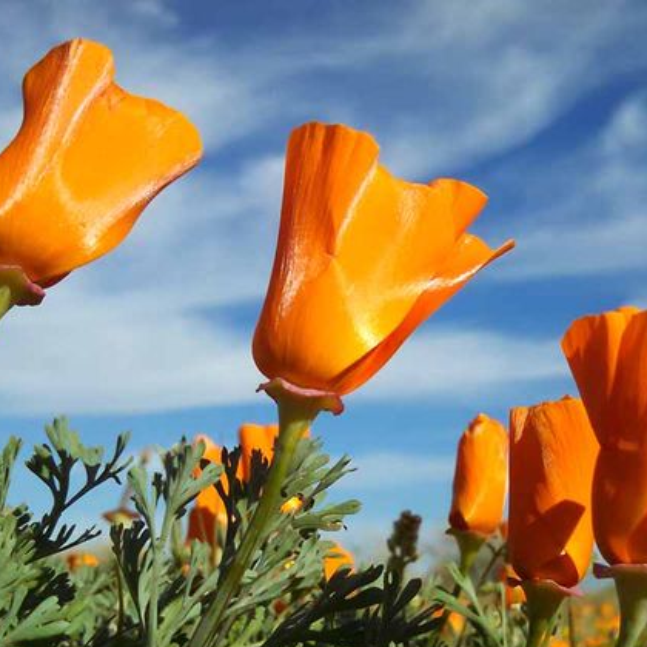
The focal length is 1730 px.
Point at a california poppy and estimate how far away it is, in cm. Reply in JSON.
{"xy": [356, 262], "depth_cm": 29.7}
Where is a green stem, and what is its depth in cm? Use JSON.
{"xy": [213, 609], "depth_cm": 27.2}
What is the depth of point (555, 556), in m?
0.332
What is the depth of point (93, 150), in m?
0.309
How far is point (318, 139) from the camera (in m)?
0.295
